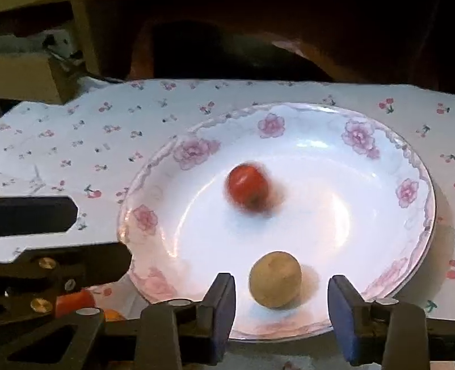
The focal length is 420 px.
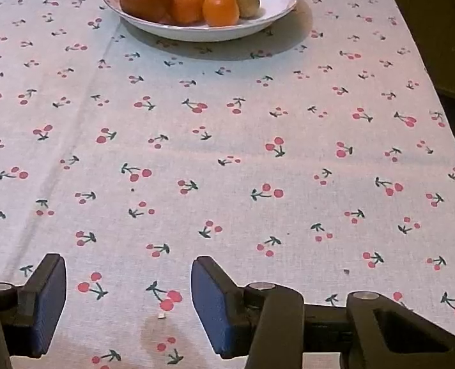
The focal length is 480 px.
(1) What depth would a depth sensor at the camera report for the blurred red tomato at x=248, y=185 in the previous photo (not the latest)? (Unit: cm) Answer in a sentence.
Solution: The blurred red tomato at x=248, y=185 in the previous photo (not the latest) is at a depth of 25.2 centimetres.
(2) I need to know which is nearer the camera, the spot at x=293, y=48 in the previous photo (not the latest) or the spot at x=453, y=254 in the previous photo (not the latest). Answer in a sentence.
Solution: Looking at the spot at x=293, y=48 in the previous photo (not the latest) and the spot at x=453, y=254 in the previous photo (not the latest), what sits nearer the lens is the spot at x=453, y=254 in the previous photo (not the latest).
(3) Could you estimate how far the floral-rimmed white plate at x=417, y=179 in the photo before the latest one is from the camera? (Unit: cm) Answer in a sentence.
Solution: The photo places the floral-rimmed white plate at x=417, y=179 in the photo before the latest one at a depth of 22.1 centimetres.
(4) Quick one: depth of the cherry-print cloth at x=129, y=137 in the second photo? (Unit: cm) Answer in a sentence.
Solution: As far as I can tell, the cherry-print cloth at x=129, y=137 in the second photo is 30.1 centimetres from the camera.
